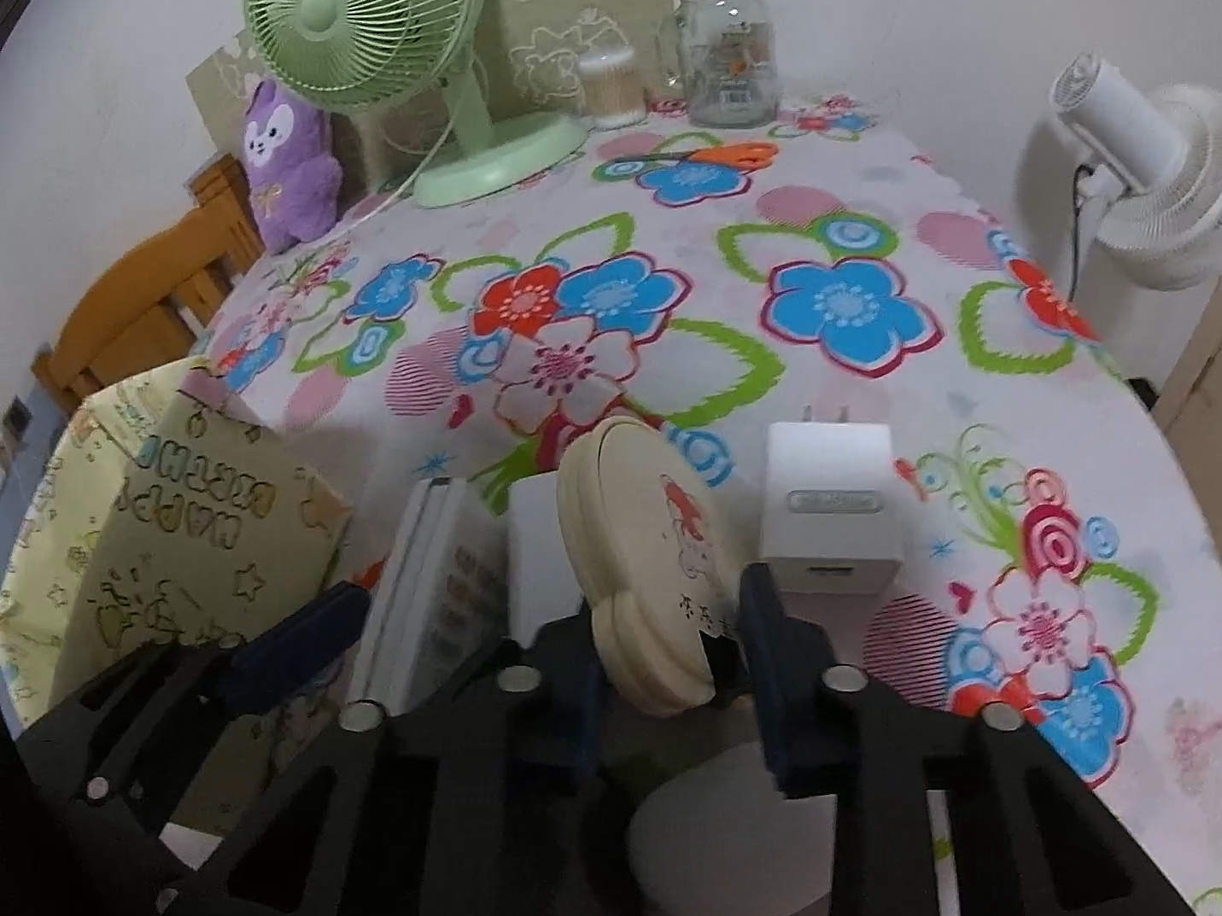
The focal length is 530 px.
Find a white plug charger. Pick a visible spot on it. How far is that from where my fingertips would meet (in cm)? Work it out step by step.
Where the fingertips would meet: at (683, 591), depth ≈ 12.9 cm
White plug charger: at (827, 520), depth ≈ 13.6 cm
Ahead = object depth − fingertip depth = 13.6 − 12.9 = 0.7 cm
Right of the fingertips ≈ 3.9 cm
Down from the fingertips ≈ -1.7 cm
Straight-line distance = √(ahead² + right² + down²) = √(0.7² + 3.9² + (-1.7)²) = 4.3 cm
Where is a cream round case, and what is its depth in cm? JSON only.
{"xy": [649, 570], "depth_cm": 10.3}
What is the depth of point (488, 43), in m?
0.40
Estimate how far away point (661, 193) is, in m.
0.32
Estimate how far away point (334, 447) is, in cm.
22.1
